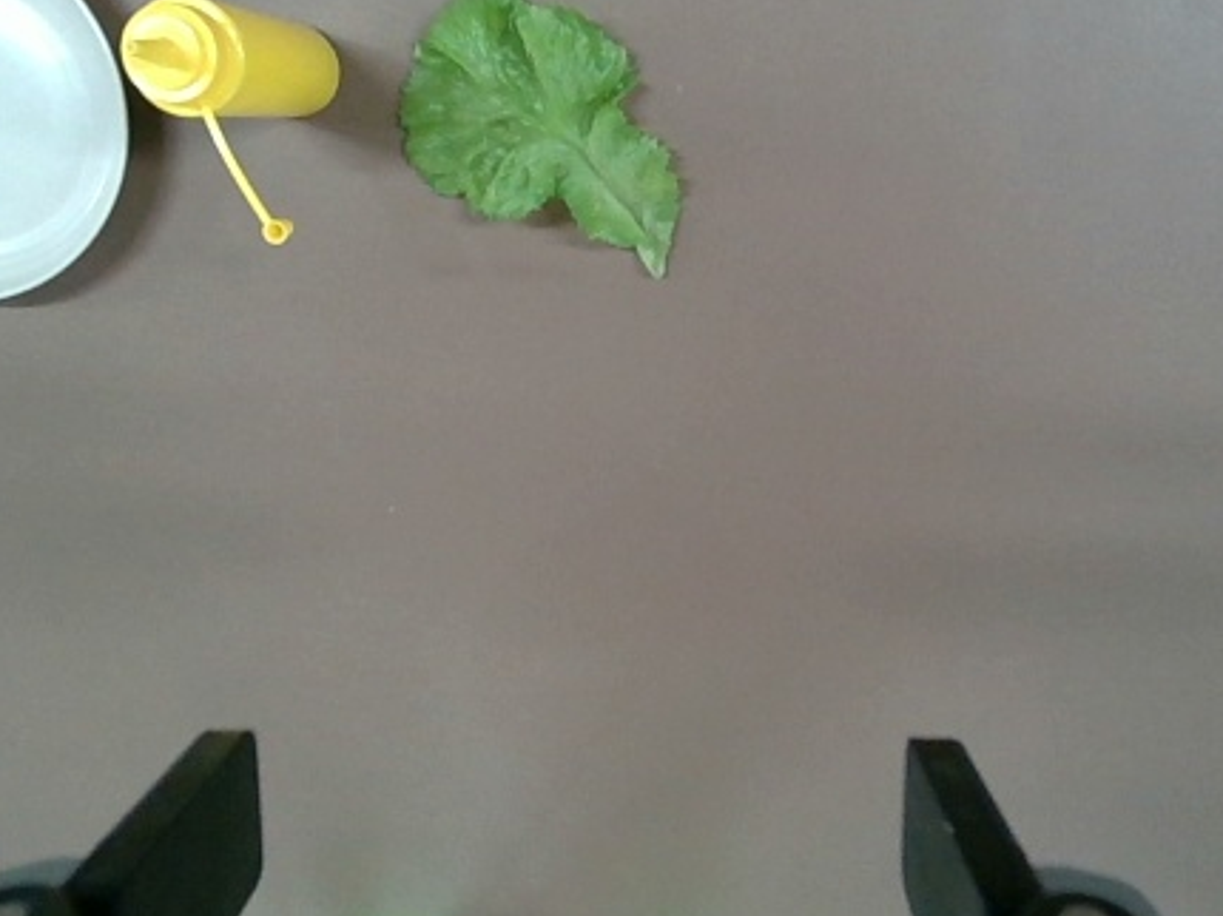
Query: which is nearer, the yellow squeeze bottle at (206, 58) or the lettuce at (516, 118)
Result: the yellow squeeze bottle
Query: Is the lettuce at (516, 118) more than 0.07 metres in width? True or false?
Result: true
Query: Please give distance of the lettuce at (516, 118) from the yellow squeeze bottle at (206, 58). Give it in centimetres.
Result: 17.1 centimetres
